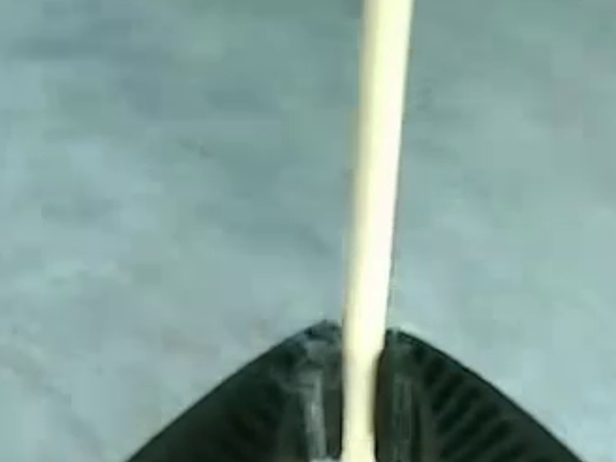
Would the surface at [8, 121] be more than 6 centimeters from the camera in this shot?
yep
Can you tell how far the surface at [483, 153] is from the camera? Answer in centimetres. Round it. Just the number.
14
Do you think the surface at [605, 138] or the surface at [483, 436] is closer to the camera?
surface at [483, 436]
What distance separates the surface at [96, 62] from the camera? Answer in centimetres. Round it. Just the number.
13
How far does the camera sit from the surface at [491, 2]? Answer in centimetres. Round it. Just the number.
13
